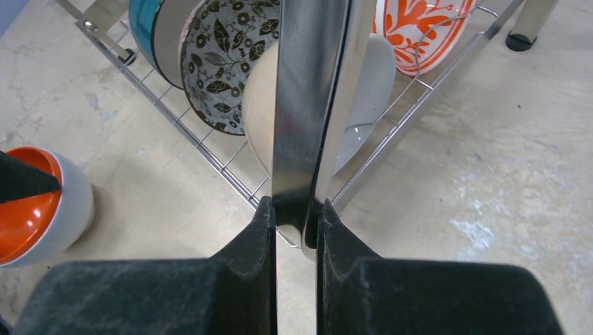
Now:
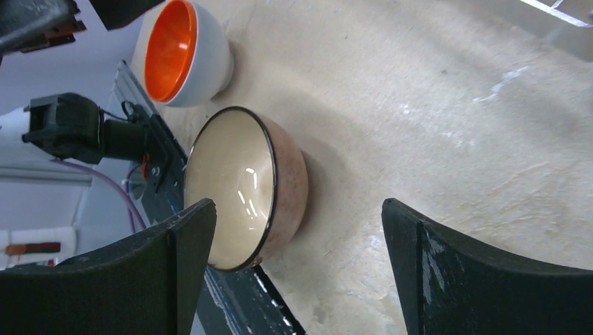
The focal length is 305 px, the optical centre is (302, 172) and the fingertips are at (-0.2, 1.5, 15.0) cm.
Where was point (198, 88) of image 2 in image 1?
[52, 245]
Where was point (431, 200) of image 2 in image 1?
out of view
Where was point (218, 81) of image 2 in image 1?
[78, 231]
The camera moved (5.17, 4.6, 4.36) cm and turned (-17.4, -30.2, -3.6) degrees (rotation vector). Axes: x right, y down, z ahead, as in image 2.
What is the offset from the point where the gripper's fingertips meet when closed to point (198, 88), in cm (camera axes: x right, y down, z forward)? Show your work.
Same point in image 1: (52, 245)
Lens distortion: small
Without the rotation = (52, 245) rotated by (17.4, 30.2, 3.6) degrees = (255, 136)
Parallax in x = 255 - 198 = 57 px
Pixels from centre = 255 - 302 = -47 px
Depth = (focal length × move right - pixels from centre × move ahead) / parallax = (305 × 5.17 - (-47) × 4.36) / 57 = (1576.85 - (-204.92)) / 57 = 1781.77 / 57 = 31.3 cm
Right of the camera = (x - centre x) × depth / focal length = (198 - 302) × 31.3 / 305 = -10.7 cm
Down from the camera = (y - centre y) × depth / focal length = (88 - 172) × 31.3 / 305 = -8.6 cm
From the fingertips = (right, down, depth) - fingertips = (-10.7, -8.6, 31.3) - (-0.2, 1.5, 15.0) = (-10.5, -10.1, 16.3) cm
Between the fingers? no
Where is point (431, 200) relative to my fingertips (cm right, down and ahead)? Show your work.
Same point in image 1: out of view, so can't triangulate
Depth by eye ≈ 19.2 cm
Right of the camera = (x - centre x) × depth / focal length = (431 - 302) × 19.2 / 305 = 8.1 cm
Down from the camera = (y - centre y) × depth / focal length = (200 - 172) × 19.2 / 305 = 1.8 cm
From the fingertips = (right, down, depth) - fingertips = (8.1, 1.8, 19.2) - (-0.2, 1.5, 15.0) = (8.3, 0.3, 4.2) cm
Between the fingers? no
